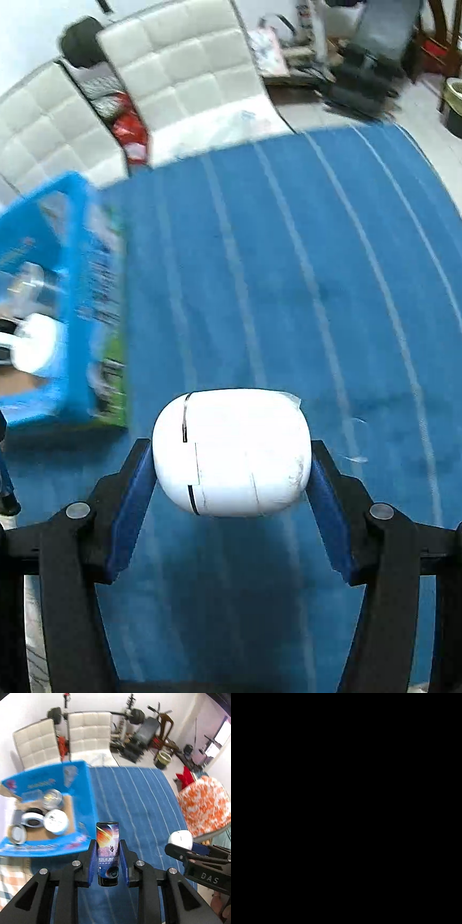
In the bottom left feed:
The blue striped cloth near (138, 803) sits 40.6 cm from the camera.
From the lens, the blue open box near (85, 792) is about 27.9 cm away.
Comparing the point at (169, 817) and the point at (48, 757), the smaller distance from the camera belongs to the point at (169, 817).
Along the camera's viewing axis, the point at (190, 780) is 131.1 cm out.
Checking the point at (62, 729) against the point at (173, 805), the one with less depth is the point at (173, 805).
